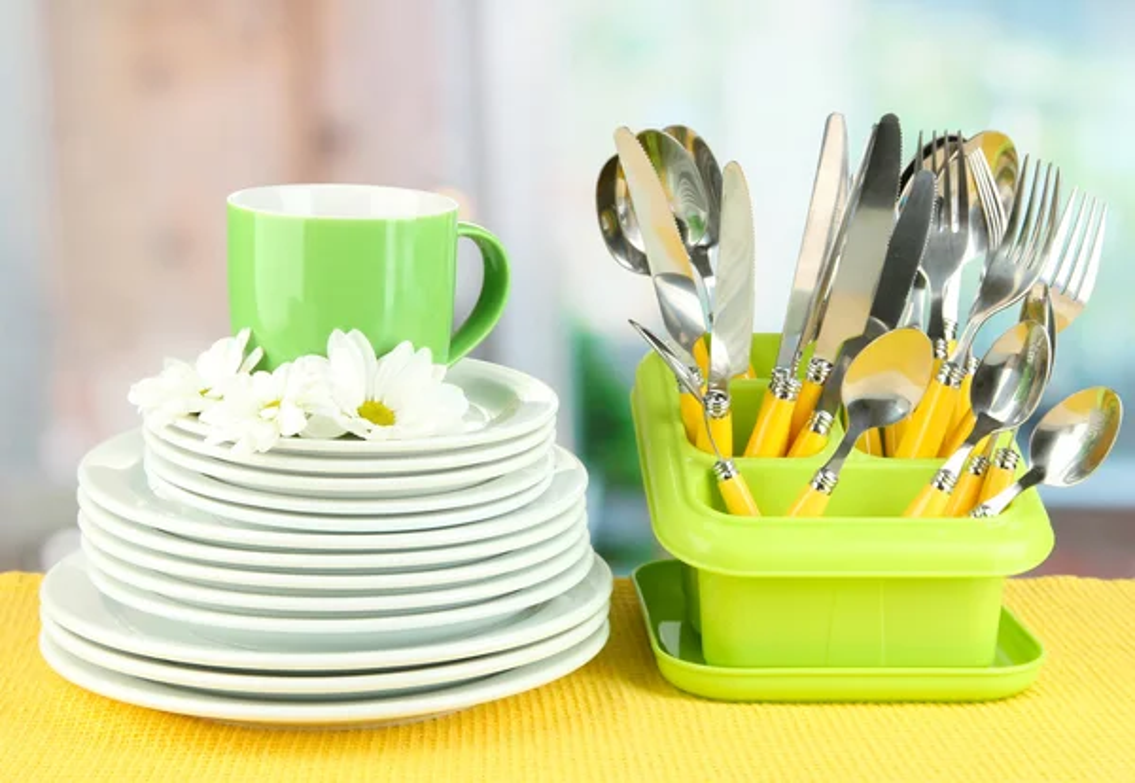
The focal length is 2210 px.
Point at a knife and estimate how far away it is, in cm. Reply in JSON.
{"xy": [803, 295], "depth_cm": 95.4}
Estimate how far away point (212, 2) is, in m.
1.06
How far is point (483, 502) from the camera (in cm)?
87.1
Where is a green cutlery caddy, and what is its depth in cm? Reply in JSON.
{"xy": [825, 558], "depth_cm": 90.6}
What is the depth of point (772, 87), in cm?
108.9
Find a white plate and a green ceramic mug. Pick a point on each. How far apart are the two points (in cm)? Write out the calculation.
White plate: at (199, 649), depth ≈ 84.5 cm
Green ceramic mug: at (354, 269), depth ≈ 88.7 cm
Difference across the image ≈ 15.8 cm
Depth difference = 88.7 − 84.5 = 4.2 cm
Straight-line distance = √(difference across the image² + depth difference²) = √(15.8² + 4.2²) = 16.3 cm
